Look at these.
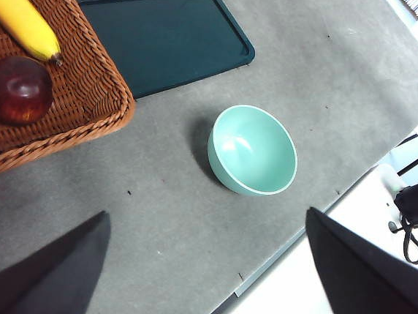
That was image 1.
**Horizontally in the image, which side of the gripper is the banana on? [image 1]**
left

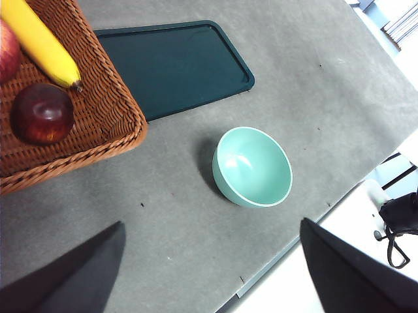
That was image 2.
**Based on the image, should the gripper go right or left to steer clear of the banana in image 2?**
right

